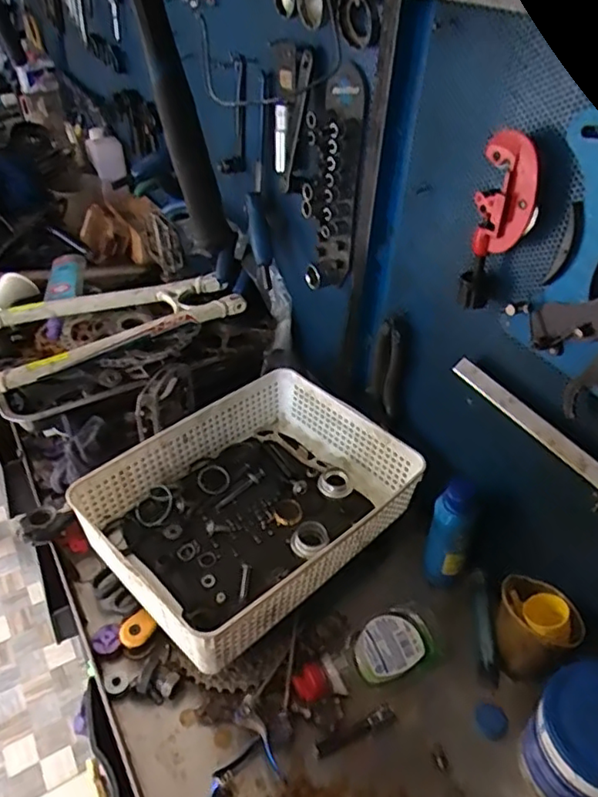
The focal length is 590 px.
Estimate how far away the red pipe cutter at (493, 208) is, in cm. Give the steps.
Edge pixels: (511, 128), (480, 308)
True size parallel to the image plane ≈ 15.4 cm
Apparent size = √((511 - 480)² + (308 - 128)²) = 183 px
Depth = focal length · true size / apparent size = 590 · 15.4 / 183 = 49.7 cm
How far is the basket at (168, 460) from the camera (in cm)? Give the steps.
Edge pixels: (131, 593), (350, 405)
True size parallel to the image plane ≈ 33.3 cm
Apparent size = √((350 - 131)² + (593 - 405)²) = 289 px
Depth = focal length · true size / apparent size = 590 · 33.3 / 289 = 68.0 cm
